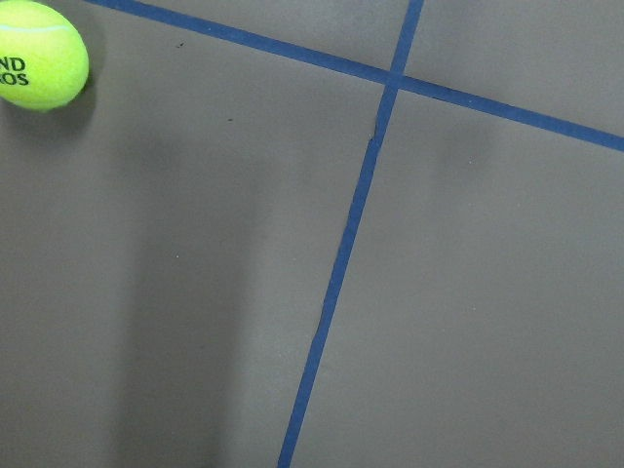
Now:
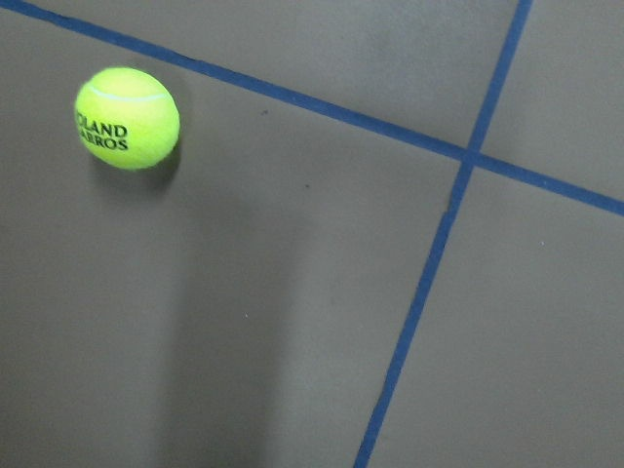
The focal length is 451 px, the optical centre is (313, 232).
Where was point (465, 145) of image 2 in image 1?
[388, 68]
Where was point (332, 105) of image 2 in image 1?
[250, 34]
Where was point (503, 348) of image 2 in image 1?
[437, 271]
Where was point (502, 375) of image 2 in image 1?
[437, 298]
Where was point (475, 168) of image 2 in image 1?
[399, 90]
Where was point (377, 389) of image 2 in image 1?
[316, 320]
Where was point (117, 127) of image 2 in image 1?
[14, 59]
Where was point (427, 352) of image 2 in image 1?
[362, 280]
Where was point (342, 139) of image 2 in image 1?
[262, 69]
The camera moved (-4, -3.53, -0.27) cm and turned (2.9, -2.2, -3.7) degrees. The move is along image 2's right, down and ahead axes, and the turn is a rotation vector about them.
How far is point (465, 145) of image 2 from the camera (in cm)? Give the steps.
In image 1: (388, 68)
Lens distortion: small
With the camera's turn undone = (388, 68) rotated by (-2.9, 2.2, 3.7) degrees = (414, 98)
Parallax in x = 414 - 465 = -51 px
Pixels from centre = 414 - 313 = 101 px
Depth = (focal length * move right - pixels from centre * move ahead) / parallax = (451 * (-4) - 101 * (-0.27)) / (-51) = (-1804 - (-27.27)) / (-51) = -1776.73 / (-51) = 34.8 cm
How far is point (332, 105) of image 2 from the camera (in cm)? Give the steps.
In image 1: (250, 34)
Lens distortion: small
With the camera's turn undone = (250, 34) rotated by (-2.9, 2.2, 3.7) degrees = (281, 58)
Parallax in x = 281 - 332 = -51 px
Pixels from centre = 281 - 313 = -32 px
Depth = (focal length * move right - pixels from centre * move ahead) / parallax = (451 * (-4) - (-32) * (-0.27)) / (-51) = (-1804 - 8.64) / (-51) = -1812.64 / (-51) = 35.5 cm
